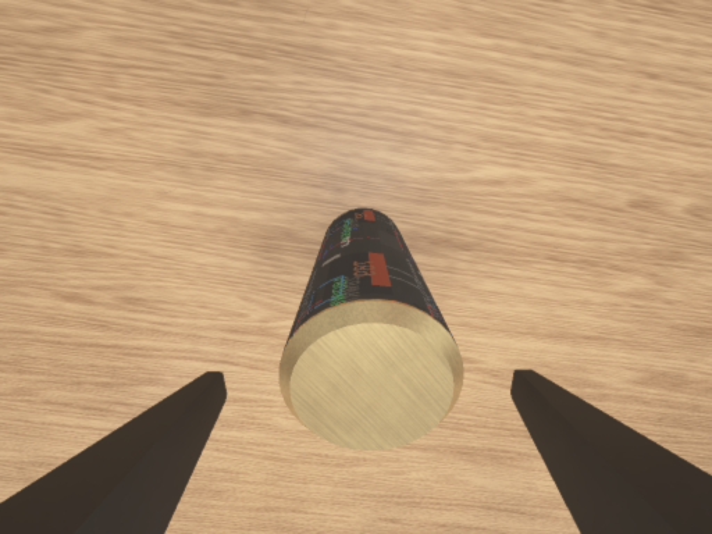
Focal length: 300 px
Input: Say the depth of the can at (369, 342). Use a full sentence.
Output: As far as I can tell, the can at (369, 342) is 7.7 centimeters from the camera.
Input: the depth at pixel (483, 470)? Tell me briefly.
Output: The depth at pixel (483, 470) is 29.2 centimeters.
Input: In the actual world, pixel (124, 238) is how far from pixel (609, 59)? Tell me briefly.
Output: As the crow flies, pixel (124, 238) to pixel (609, 59) is 31.6 centimeters.
